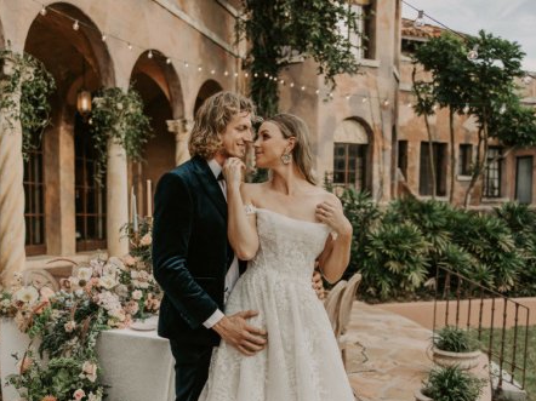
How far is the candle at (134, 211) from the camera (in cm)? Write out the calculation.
Edges: (132, 186), (136, 231)
Actual size ≈ 33.2 cm
Size in the image = √((136 - 132)² + (231 - 186)²) = 45 px
Focal length ≈ 540 px
Distance = focal length × actual size / size in the image = 540 × 33.2 / 45 = 398.4 cm
